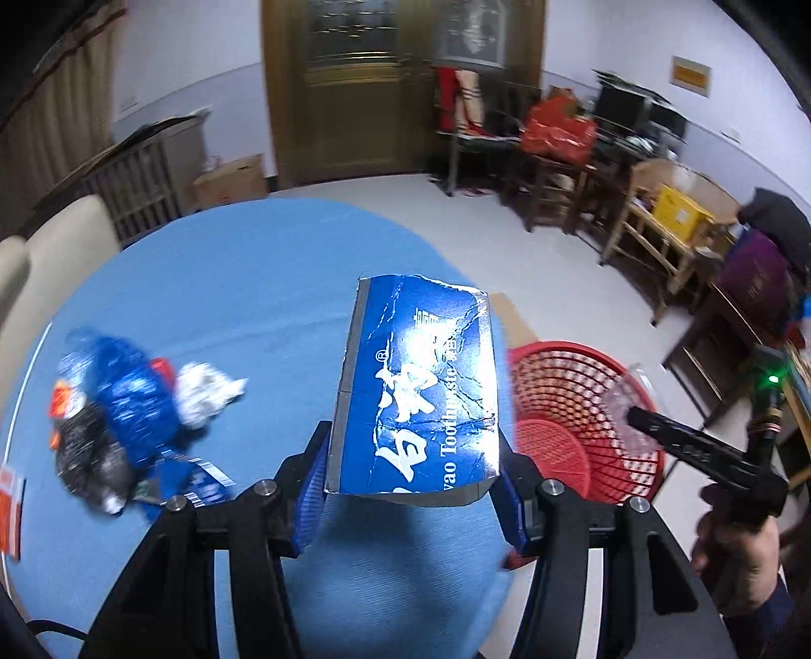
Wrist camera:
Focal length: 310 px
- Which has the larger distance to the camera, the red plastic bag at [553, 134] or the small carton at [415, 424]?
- The red plastic bag, it's more distant.
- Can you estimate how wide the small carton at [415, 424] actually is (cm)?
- Maybe 5.2 centimetres.
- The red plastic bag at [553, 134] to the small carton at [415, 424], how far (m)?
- About 1.852 metres.
